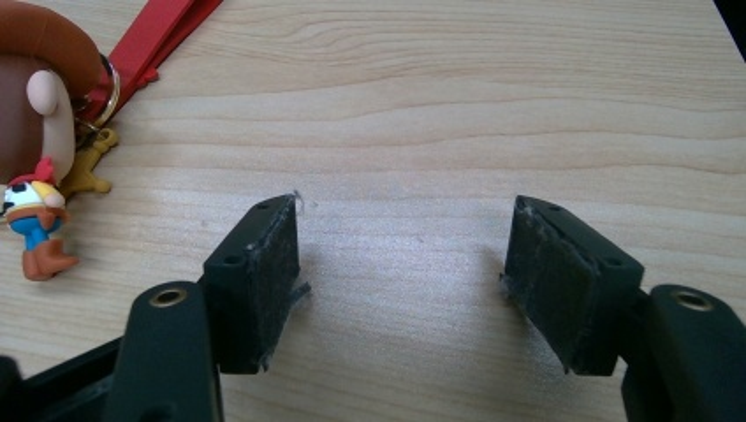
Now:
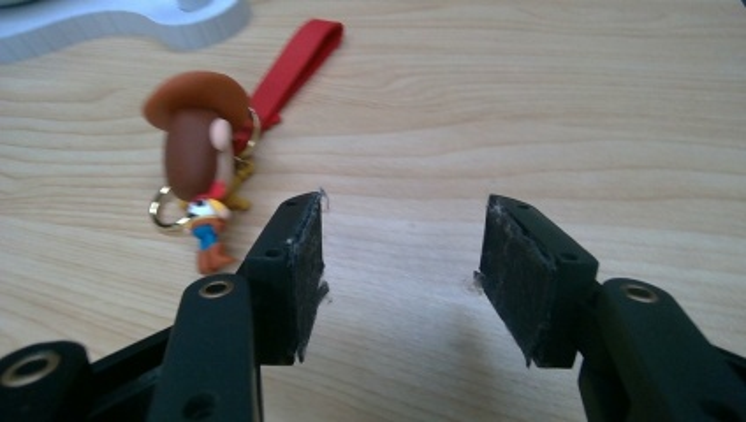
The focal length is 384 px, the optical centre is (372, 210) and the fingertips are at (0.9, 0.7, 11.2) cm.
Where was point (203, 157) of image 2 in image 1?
[18, 124]
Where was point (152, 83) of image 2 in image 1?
out of view
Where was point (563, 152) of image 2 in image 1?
[495, 113]
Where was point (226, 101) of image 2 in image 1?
[57, 46]
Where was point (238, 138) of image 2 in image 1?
[94, 99]
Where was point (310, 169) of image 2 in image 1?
[193, 138]
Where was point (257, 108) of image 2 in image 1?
[124, 60]
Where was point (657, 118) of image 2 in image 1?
[597, 75]
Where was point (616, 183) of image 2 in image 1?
[552, 149]
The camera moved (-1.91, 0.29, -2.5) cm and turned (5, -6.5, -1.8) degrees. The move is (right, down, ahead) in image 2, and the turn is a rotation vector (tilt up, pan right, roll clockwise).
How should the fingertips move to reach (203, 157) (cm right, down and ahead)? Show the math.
In image 1: (18, 124)
Lens distortion: small
With the camera's turn undone = (18, 124) rotated by (-5, 6.5, 1.8) degrees = (98, 155)
Parallax in x = 98 − 203 = -105 px
Pixels from centre = 98 − 372 = -274 px
Depth = (focal length × move right − pixels from centre × move ahead) / parallax = (384 × (-1.91) − (-274) × (-2.5)) / (-105) = (-733.44 − 685) / (-105) = -1418.44 / (-105) = 13.5 cm
Right of the camera = (x − centre x) × depth / focal length = (203 − 372) × 13.5 / 384 = -5.9 cm
Down from the camera = (y − centre y) × depth / focal length = (157 − 210) × 13.5 / 384 = -1.9 cm
From the fingertips = (right, down, depth) − fingertips = (-5.9, -1.9, 13.5) − (0.9, 0.7, 11.2) = (-6.8, -2.6, 2.3) cm
Between the fingers? no
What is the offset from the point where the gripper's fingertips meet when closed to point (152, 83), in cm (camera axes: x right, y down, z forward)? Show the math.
In image 1: out of view, so can't triangulate
Estimated depth ≈ 20.8 cm
Right of the camera = (x − centre x) × depth / focal length = (152 − 372) × 20.8 / 384 = -11.9 cm
Down from the camera = (y − centre y) × depth / focal length = (83 − 210) × 20.8 / 384 = -6.9 cm
From the fingertips = (right, down, depth) − fingertips = (-11.9, -6.9, 20.8) − (0.9, 0.7, 11.2) = (-12.8, -7.6, 9.6) cm
Between the fingers? no
